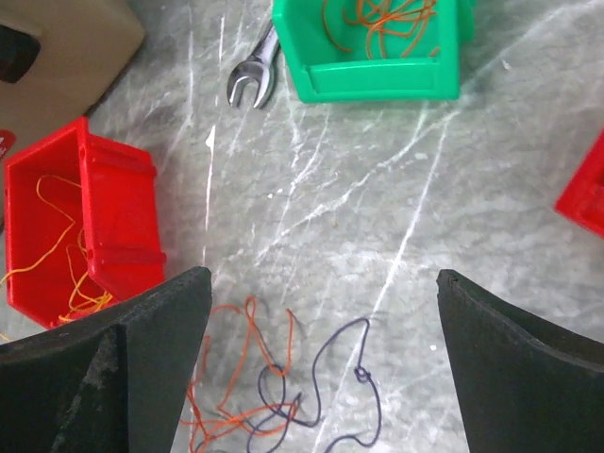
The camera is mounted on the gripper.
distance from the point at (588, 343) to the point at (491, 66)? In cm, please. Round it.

25 centimetres

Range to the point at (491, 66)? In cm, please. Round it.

28 centimetres

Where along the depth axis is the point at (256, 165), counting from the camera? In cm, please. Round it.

37 centimetres

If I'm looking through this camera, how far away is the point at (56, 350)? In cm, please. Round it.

8 centimetres

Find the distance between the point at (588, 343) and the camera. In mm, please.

76 millimetres

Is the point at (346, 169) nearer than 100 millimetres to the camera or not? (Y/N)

N

